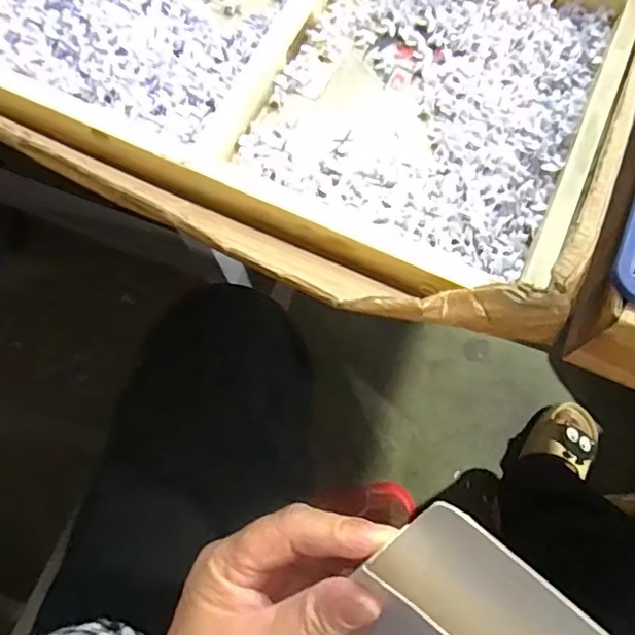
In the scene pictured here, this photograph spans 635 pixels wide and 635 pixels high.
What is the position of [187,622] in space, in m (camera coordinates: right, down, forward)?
(-0.049, 0.116, 0.235)

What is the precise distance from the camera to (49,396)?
1.04 m

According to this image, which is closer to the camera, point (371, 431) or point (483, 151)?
point (483, 151)

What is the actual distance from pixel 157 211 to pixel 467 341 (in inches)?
33.14

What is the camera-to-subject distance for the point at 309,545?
23.0cm

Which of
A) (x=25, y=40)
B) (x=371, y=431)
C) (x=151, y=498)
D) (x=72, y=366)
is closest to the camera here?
(x=25, y=40)

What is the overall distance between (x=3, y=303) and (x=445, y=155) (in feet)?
3.45

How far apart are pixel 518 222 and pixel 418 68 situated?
0.330 feet

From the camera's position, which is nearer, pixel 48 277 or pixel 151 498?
pixel 151 498

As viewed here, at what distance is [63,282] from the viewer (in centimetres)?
107.7

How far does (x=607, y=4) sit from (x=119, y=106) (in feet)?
0.84

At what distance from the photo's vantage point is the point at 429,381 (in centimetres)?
100.5

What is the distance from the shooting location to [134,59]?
0.916ft

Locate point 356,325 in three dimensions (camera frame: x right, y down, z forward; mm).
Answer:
(68, 12, 977)

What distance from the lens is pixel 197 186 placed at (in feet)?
0.88

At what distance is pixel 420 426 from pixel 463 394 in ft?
0.31

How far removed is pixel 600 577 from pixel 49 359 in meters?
0.91

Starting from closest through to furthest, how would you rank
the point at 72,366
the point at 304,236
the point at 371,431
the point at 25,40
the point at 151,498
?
the point at 304,236
the point at 25,40
the point at 151,498
the point at 371,431
the point at 72,366

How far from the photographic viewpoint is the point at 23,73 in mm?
284

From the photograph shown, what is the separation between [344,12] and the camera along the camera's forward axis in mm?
302

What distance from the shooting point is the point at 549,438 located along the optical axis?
919 mm

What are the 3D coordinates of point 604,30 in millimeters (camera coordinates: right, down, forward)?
(152, -152, 291)

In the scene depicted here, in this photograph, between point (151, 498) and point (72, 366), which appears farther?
point (72, 366)
